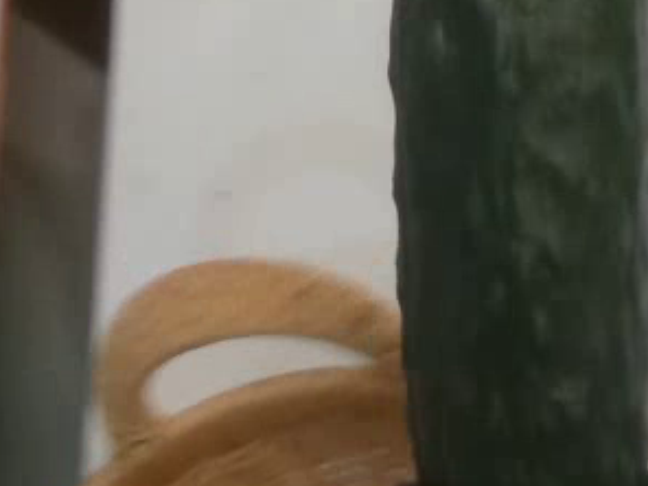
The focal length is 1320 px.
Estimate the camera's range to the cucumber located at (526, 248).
16.0 cm

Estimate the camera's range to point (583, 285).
16.0 cm

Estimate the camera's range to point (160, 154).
57.1 cm

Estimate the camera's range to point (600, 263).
16.1 cm

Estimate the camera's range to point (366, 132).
53.1 cm

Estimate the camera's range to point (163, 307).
36.0 cm

